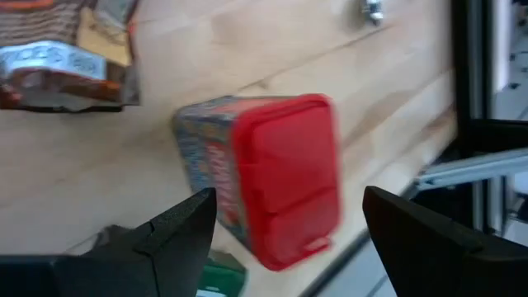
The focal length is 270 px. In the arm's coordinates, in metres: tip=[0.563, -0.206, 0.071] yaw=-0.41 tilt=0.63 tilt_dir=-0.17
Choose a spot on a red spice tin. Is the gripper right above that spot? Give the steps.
Red spice tin: at (257, 141)
Where the gripper would land: (291, 197)
Error right in the image ≈ -0.019 m
Error up in the image ≈ 0.026 m
Image right, in the arm's axes = (cos(yaw), sin(yaw)) = (cos(-0.41), sin(-0.41)) = (0.917, -0.399)
Image up, in the arm's axes = (-sin(yaw), cos(yaw)) = (0.399, 0.917)
Move = error right × image right + error up × image up = -0.019 × (0.917, -0.399) + 0.026 × (0.399, 0.917) = (-0.007, 0.031) m
Goal = tip + move = (0.563, -0.206) + (-0.007, 0.031) = (0.556, -0.175) m
Length of the move = √((-0.007)² + 0.031²) = 0.032 m
Lined up (within 0.02 m)? 0.032 ≥ 0.02, so no
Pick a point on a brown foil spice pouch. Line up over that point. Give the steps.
Brown foil spice pouch: at (68, 73)
Where the gripper would land: (291, 197)
Error right in the image ≈ -0.069 m
Error up in the image ≈ 0.049 m
Image right, in the arm's axes = (cos(yaw), sin(yaw)) = (cos(-0.41), sin(-0.41)) = (0.917, -0.399)
Image up, in the arm's axes = (-sin(yaw), cos(yaw)) = (0.399, 0.917)
Move = error right × image right + error up × image up = -0.069 × (0.917, -0.399) + 0.049 × (0.399, 0.917) = (-0.044, 0.072) m
Goal = tip + move = (0.563, -0.206) + (-0.044, 0.072) = (0.519, -0.134) m
Length of the move = √((-0.044)² + 0.072²) = 0.084 m
Already lined up (within 0.02 m)? 0.084 ≥ 0.02, so no
